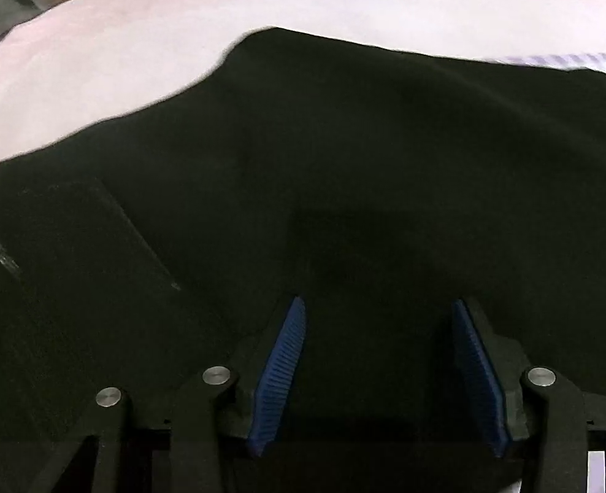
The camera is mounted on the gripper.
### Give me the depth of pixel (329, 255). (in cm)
Approximately 14.6 centimetres.

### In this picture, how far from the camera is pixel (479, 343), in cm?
Approximately 8.6 centimetres.

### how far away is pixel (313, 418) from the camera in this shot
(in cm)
Approximately 11.5 centimetres.

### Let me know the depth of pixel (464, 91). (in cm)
Approximately 18.2 centimetres.

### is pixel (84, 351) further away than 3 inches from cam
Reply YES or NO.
YES.

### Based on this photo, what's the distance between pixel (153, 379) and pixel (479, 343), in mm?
Approximately 103 millimetres.

